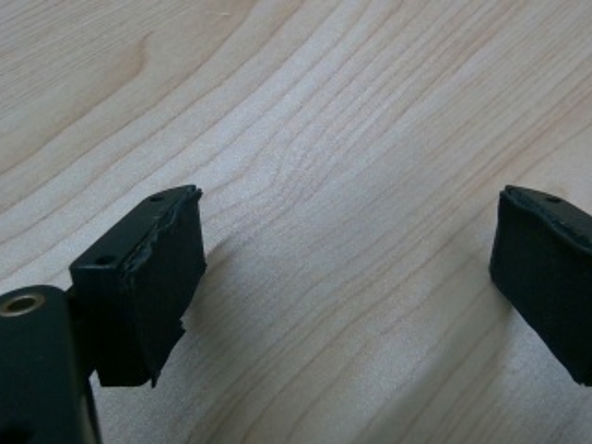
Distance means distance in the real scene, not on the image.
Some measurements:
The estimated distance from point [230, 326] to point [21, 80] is 10.8 cm.
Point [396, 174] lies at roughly 11.3 cm from the camera.
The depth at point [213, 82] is 13.1 cm.
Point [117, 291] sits 6.5 cm from the camera.
